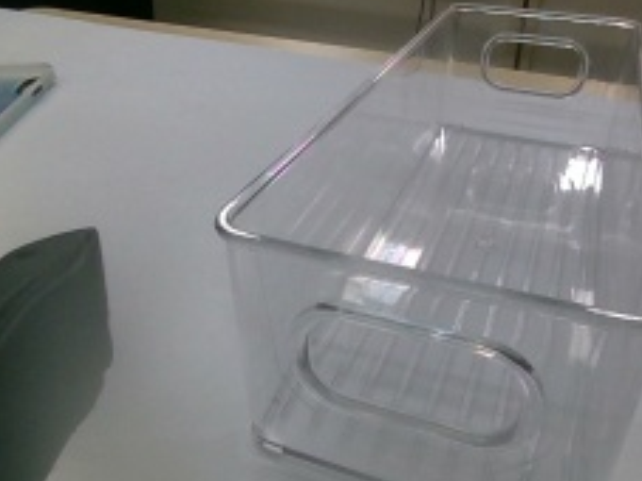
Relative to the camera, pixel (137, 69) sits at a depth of 0.460 meters.
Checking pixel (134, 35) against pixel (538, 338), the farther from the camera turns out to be pixel (134, 35).
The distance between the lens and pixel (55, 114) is 0.389 meters.
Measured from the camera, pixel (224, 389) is 0.199 meters away.
